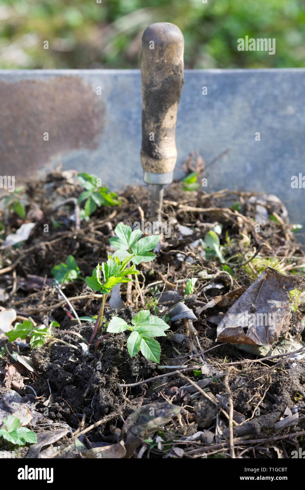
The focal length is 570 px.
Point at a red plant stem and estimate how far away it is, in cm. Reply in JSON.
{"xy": [98, 319], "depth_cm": 42.7}
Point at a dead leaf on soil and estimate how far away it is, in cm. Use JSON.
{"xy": [146, 423], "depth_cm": 38.4}
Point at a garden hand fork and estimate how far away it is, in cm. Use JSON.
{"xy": [160, 105], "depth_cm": 46.6}
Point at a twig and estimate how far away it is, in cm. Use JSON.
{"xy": [171, 372], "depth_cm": 42.0}
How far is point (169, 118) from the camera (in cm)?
47.4
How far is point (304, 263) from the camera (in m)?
0.54
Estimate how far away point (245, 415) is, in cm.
39.4
